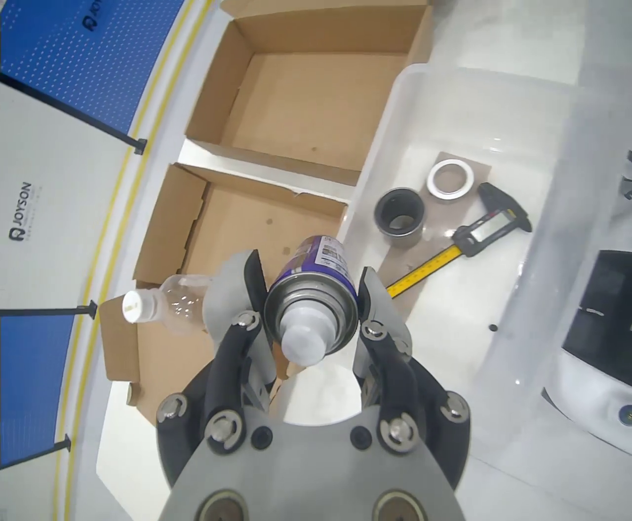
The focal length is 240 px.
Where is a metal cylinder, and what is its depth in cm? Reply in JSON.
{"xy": [400, 208], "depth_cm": 25.1}
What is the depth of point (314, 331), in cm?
9.4
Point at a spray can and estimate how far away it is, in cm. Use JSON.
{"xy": [310, 312], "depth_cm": 9.9}
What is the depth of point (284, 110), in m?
0.380
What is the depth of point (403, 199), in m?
0.238
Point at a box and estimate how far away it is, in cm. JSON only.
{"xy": [295, 91], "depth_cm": 37.6}
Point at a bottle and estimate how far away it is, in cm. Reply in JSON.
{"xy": [174, 304], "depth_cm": 23.1}
